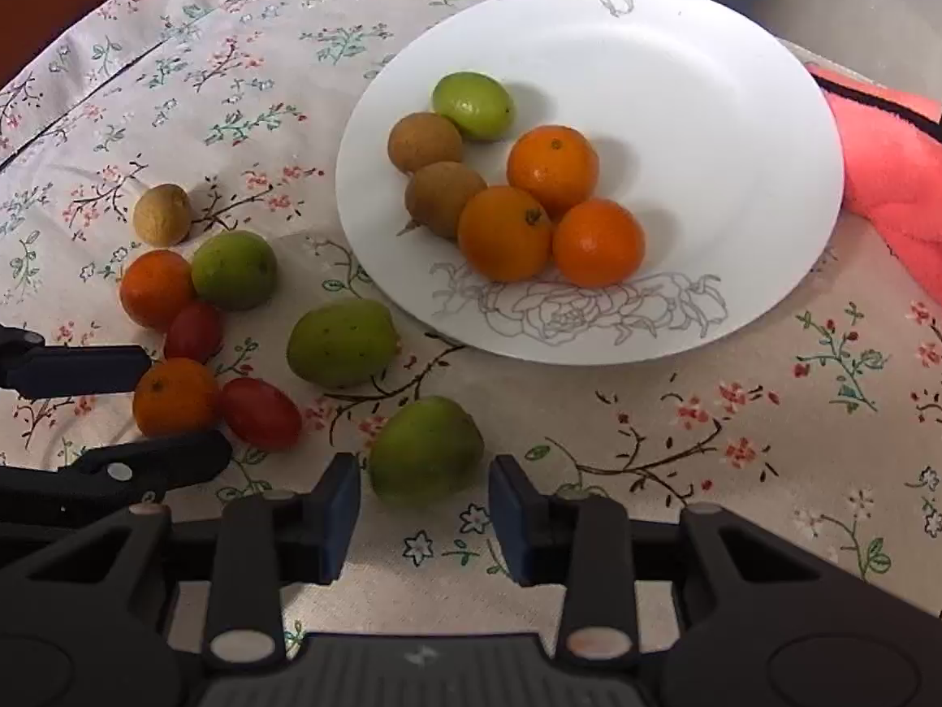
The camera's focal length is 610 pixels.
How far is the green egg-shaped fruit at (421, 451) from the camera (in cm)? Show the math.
True size ≈ 2.8 cm
Endpoints: (400, 408), (445, 498)
Size in pixels = √((445 − 400)² + (498 − 408)²) = 101 px
Distance = focal length × true size ÷ size in pixels = 610 × 2.8 ÷ 101 = 16.9 cm
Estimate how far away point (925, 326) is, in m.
0.171
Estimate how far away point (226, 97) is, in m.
0.314
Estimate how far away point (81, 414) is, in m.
0.219
